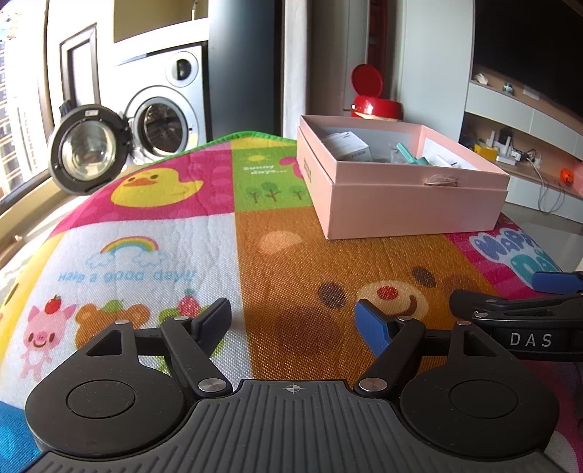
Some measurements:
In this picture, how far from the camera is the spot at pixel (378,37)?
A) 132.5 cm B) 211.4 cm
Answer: A) 132.5 cm
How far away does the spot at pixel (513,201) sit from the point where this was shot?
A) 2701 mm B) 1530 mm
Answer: B) 1530 mm
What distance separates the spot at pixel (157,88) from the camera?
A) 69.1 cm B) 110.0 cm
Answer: B) 110.0 cm
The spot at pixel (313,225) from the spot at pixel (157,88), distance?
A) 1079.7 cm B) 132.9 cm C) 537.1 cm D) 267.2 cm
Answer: B) 132.9 cm
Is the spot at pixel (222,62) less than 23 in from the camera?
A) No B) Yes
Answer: A) No
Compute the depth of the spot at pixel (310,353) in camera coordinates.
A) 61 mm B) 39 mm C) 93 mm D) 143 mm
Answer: D) 143 mm
